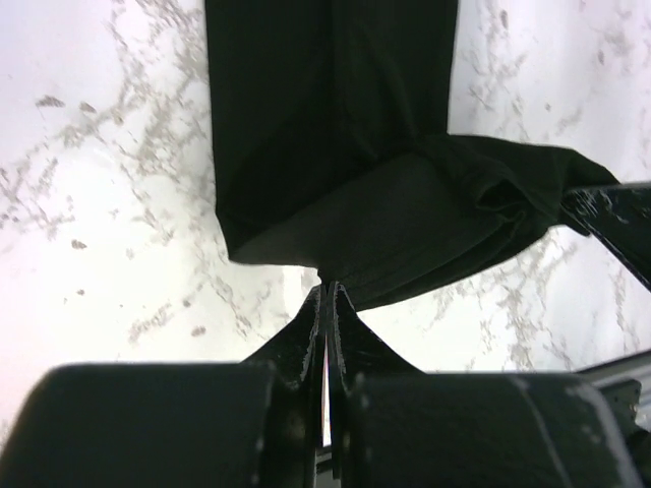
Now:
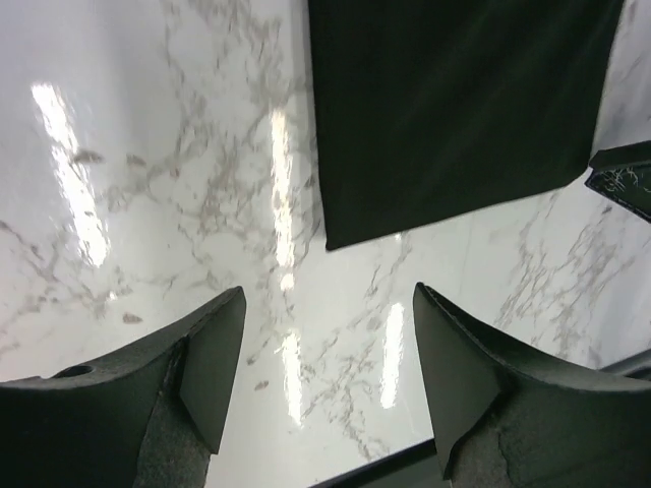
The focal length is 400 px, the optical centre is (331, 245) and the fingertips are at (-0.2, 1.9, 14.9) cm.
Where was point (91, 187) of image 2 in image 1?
[51, 125]
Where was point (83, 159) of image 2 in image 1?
[47, 103]
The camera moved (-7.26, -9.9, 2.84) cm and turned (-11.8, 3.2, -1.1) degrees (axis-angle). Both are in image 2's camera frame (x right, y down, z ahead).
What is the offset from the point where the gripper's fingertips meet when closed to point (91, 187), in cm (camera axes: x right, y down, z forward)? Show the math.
In image 1: (51, 125)
Lens distortion: small
With the camera's turn undone = (51, 125) rotated by (11.8, -3.2, 1.1) degrees = (-9, 13)
Shift in y = 13 − 187 = -174 px
Pixels from centre = 13 − 245 = -232 px
Depth = (focal length × move down − pixels from centre × move ahead) ÷ shift = (400 × (-9.9) − (-232) × 2.84) ÷ (-174) = (-3960 − (-658.88)) ÷ (-174) = -3301.12 ÷ (-174) = 19.0 cm
Right of the camera ≈ -11.6 cm
Down from the camera ≈ -2.8 cm
Offset = (right, down, depth) − fingertips = (-11.6, -2.8, 19.0) − (-0.2, 1.9, 14.9) = (-11.4, -4.7, 4.1) cm
Between the fingers? no
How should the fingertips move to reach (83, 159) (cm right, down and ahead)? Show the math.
In image 1: (47, 103)
Lens distortion: small
With the camera's turn undone = (47, 103) rotated by (11.8, -3.2, 1.1) degrees = (-18, -15)
Shift in y = -15 − 159 = -174 px
Pixels from centre = -15 − 245 = -260 px
Depth = (focal length × move down − pixels from centre × move ahead) ÷ shift = (400 × (-9.9) − (-260) × 2.84) ÷ (-174) = (-3960 − (-738.4)) ÷ (-174) = -3221.6 ÷ (-174) = 18.5 cm
Right of the camera ≈ -11.6 cm
Down from the camera ≈ -4.1 cm
Offset = (right, down, depth) − fingertips = (-11.6, -4.1, 18.5) − (-0.2, 1.9, 14.9) = (-11.4, -6.0, 3.6) cm
Between the fingers? no
